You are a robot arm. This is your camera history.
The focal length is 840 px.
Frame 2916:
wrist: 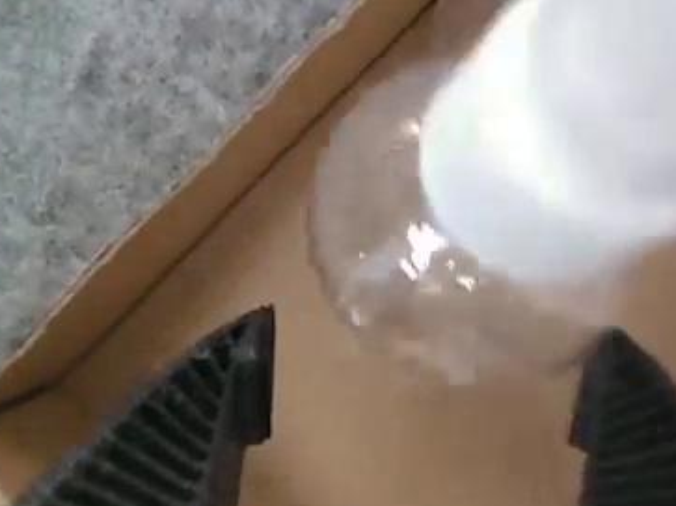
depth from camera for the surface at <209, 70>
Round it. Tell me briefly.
It's roughly 8 inches from the lens.

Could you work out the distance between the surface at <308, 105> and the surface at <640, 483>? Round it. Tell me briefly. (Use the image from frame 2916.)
About 4 inches, straight-line.

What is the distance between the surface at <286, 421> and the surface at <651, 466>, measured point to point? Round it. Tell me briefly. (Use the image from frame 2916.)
roughly 4 inches

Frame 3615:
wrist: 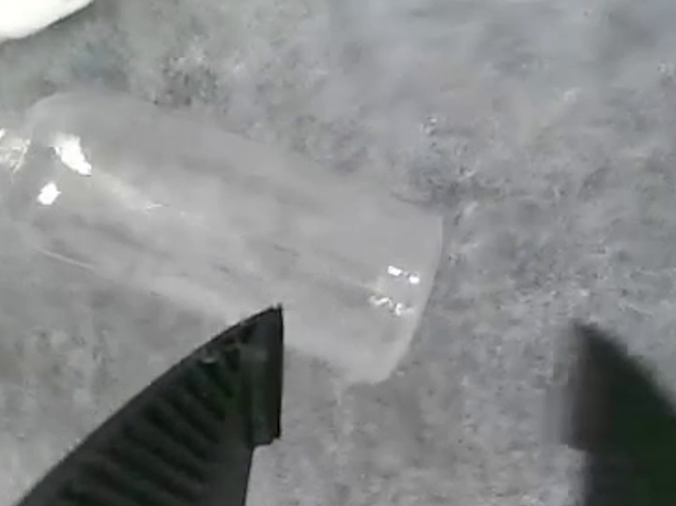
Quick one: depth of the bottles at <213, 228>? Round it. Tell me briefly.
9 inches, roughly.

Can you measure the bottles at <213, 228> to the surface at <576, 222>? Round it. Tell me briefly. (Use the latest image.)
Close to 4 inches.

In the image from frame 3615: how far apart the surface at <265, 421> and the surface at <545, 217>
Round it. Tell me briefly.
Close to 4 inches.

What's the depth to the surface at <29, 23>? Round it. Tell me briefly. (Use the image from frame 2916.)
Approximately 8 inches.

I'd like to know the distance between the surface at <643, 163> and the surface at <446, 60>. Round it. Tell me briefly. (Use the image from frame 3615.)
Roughly 2 inches.

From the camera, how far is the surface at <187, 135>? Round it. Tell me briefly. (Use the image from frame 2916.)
Maybe 8 inches.

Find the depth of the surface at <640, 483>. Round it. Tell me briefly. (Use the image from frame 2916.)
Maybe 4 inches.

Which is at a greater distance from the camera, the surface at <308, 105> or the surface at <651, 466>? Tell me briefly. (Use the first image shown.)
I'd go with the surface at <308, 105>.

